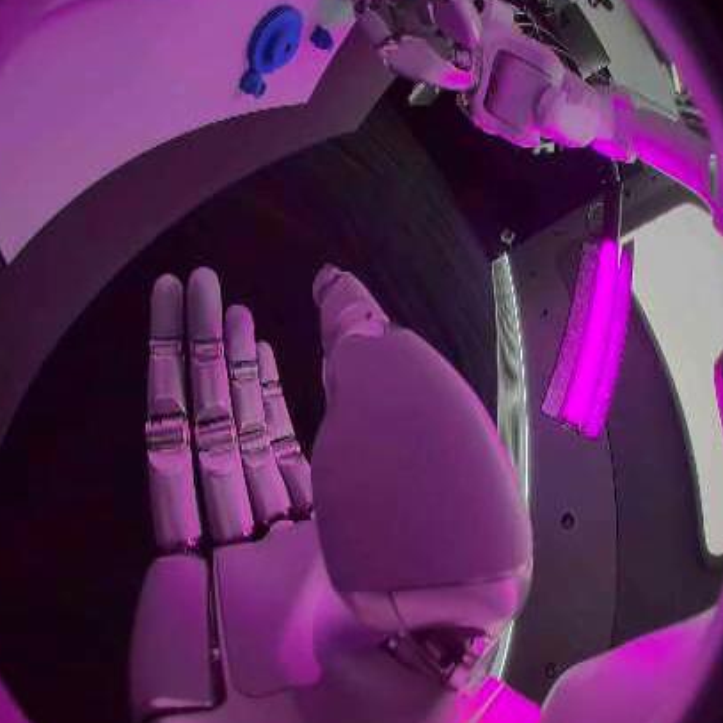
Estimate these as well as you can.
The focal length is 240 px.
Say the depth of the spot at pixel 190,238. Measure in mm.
I'd say 248mm.
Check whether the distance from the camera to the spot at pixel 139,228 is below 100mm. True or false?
False
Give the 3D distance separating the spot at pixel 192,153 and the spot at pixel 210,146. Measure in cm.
approx 2.6cm
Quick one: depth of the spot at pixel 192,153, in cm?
Around 17.5cm.
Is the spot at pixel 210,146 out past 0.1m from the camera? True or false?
True
